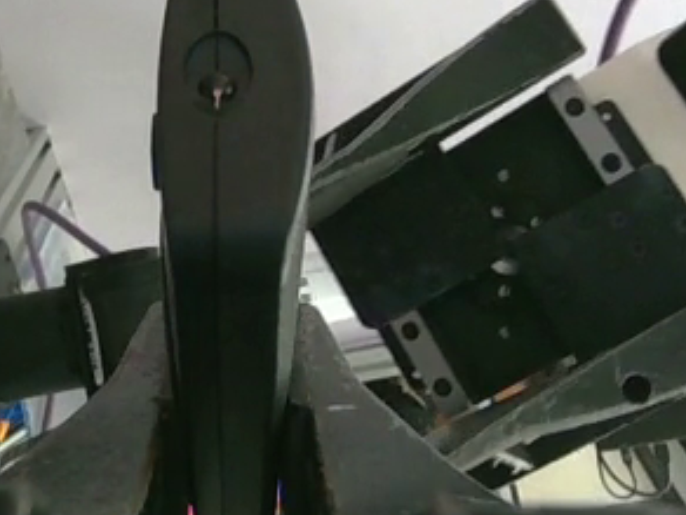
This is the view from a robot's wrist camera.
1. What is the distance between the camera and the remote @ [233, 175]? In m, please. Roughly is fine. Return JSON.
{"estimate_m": 0.08}
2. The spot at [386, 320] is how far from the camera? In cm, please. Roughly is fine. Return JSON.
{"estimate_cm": 29}
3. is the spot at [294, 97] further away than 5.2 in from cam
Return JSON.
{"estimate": false}
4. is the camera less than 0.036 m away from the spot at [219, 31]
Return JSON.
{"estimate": false}
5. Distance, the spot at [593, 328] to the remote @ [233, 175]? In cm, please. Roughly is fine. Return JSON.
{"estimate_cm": 21}
